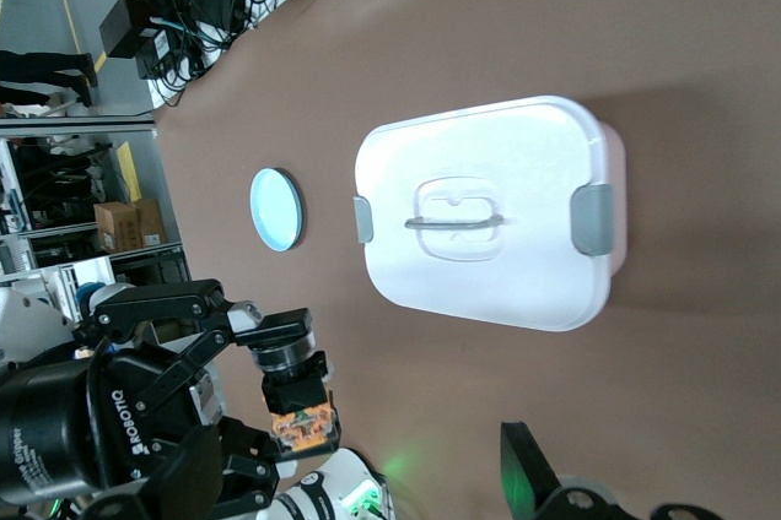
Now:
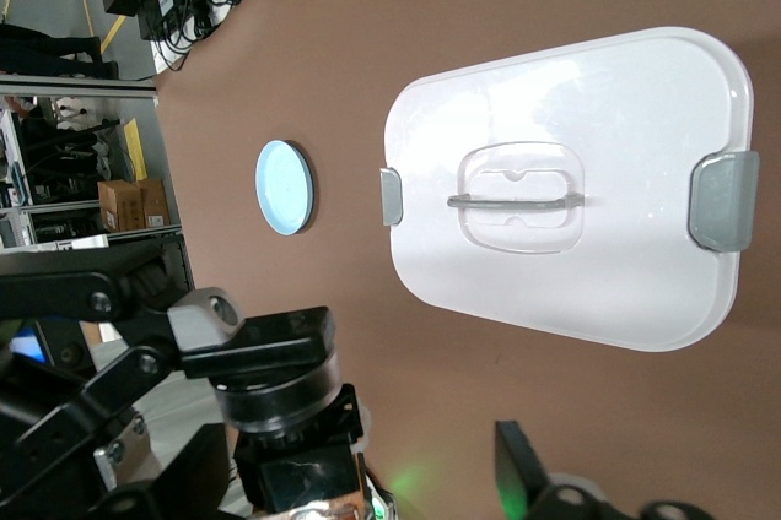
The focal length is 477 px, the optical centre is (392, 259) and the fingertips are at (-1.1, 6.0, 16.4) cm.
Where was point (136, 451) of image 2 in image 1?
[207, 391]
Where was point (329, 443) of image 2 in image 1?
[310, 377]
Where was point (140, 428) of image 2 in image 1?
[208, 379]
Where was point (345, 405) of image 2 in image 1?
[319, 360]
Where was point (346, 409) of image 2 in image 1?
[320, 362]
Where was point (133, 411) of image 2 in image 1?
[204, 369]
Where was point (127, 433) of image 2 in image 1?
[203, 380]
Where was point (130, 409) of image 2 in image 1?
[204, 367]
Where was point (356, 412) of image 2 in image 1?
[324, 363]
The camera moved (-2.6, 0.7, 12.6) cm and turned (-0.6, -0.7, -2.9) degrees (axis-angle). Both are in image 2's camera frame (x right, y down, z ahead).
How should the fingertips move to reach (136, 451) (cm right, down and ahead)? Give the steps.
In image 1: (207, 391)
Lens distortion: small
With the camera's turn undone = (207, 391) rotated by (0.6, 0.7, 2.9) degrees = (208, 376)
Parallax in y = 376 − 451 = -75 px
Pixels from centre = 376 − 259 = 117 px
Depth = (focal length × move down − pixels from centre × move ahead) / parallax = (477 × 0.7 − 117 × 12.6) / (-75) = (333.9 − 1474.2) / (-75) = -1140.3 / (-75) = 15.2 cm
Right of the camera = (x − centre x) × depth / focal length = (136 − 392) × 15.2 / 477 = -8.2 cm
Down from the camera = (y − centre y) × depth / focal length = (451 − 259) × 15.2 / 477 = 6.1 cm
Offset = (right, down, depth) − fingertips = (-8.2, 6.1, 15.2) − (-1.1, 6.0, 16.4) = (-7.1, 0.1, -1.2) cm
If I closed now, would that point be between the fingertips? no
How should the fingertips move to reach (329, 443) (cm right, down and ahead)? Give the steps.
In image 1: (310, 377)
Lens distortion: small
With the camera's turn undone = (310, 377) rotated by (0.6, 0.7, 2.9) degrees = (310, 367)
Parallax in y = 367 − 443 = -76 px
Pixels from centre = 367 − 259 = 108 px
Depth = (focal length × move down − pixels from centre × move ahead) / parallax = (477 × 0.7 − 108 × 12.6) / (-76) = (333.9 − 1360.8) / (-76) = -1026.9 / (-76) = 13.5 cm
Right of the camera = (x − centre x) × depth / focal length = (329 − 392) × 13.5 / 477 = -1.8 cm
Down from the camera = (y − centre y) × depth / focal length = (443 − 259) × 13.5 / 477 = 5.2 cm
Offset = (right, down, depth) − fingertips = (-1.8, 5.2, 13.5) − (-1.1, 6.0, 16.4) = (-0.7, -0.8, -2.9) cm
If I closed now, would that point be between the fingertips? maybe
